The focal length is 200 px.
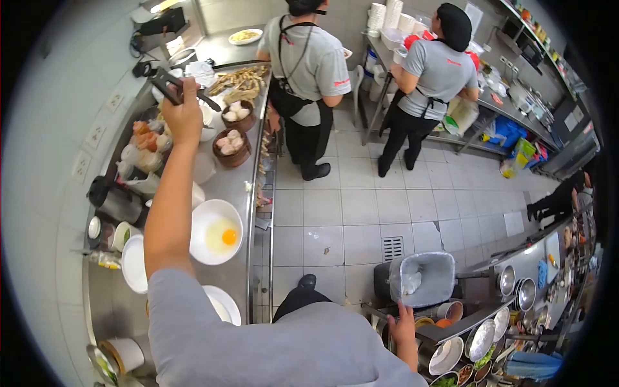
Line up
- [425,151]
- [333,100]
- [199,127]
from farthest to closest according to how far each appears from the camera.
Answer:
[425,151] > [333,100] > [199,127]

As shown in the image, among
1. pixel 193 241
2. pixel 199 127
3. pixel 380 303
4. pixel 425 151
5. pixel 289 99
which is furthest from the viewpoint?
pixel 425 151

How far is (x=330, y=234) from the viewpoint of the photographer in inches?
58.92

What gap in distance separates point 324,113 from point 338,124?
1.036 m

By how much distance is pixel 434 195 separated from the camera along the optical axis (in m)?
1.628

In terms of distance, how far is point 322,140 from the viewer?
1149 mm

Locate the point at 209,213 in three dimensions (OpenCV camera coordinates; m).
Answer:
(-0.290, 0.053, 0.549)

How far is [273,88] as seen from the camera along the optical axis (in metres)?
0.946

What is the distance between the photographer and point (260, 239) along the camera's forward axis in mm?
1468

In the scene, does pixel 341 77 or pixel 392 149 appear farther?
pixel 392 149

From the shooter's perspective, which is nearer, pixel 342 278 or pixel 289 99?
pixel 289 99

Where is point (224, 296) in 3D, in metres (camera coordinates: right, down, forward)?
(-0.234, 0.288, 0.484)

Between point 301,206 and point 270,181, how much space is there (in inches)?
14.47

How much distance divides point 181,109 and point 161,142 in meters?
0.367

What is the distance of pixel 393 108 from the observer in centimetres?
103.0

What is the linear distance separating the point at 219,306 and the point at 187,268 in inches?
6.42

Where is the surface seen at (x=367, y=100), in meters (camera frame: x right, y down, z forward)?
(0.596, -0.925, 1.691)

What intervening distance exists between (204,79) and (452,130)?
7.296 feet

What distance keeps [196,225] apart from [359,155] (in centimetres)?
154.5

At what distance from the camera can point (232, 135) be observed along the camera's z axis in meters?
0.639

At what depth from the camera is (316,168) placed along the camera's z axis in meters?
1.521

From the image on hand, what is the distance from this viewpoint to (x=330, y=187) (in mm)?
1634

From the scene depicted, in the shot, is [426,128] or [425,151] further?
[425,151]
